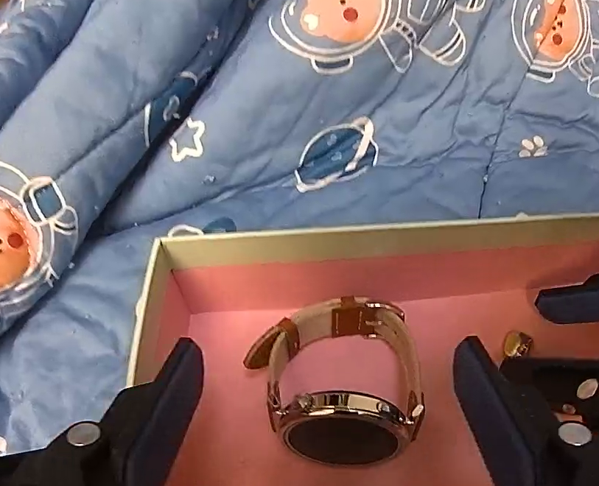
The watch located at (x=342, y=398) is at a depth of 4.9 inches.
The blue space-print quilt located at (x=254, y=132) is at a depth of 8.4 inches.
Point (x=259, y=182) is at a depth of 9.1 inches.
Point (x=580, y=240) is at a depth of 6.3 inches.
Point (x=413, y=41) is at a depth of 8.3 inches.
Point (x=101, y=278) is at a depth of 7.5 inches.
